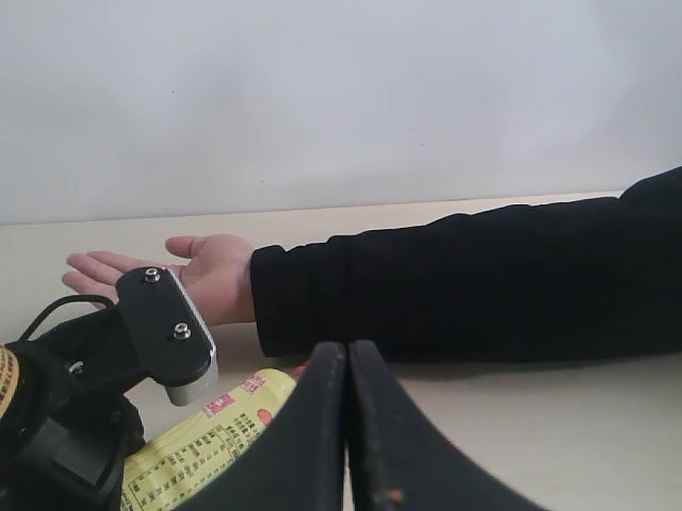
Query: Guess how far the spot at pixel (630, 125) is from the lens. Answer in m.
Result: 0.674 meters
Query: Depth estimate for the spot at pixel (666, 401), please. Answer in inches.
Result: 14.3 inches
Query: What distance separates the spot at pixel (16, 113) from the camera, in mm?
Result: 653 millimeters
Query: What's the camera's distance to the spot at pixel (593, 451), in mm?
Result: 332 millimeters
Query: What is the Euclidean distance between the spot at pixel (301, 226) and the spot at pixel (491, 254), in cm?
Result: 32.4 centimeters
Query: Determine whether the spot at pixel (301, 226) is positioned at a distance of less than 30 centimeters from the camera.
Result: no
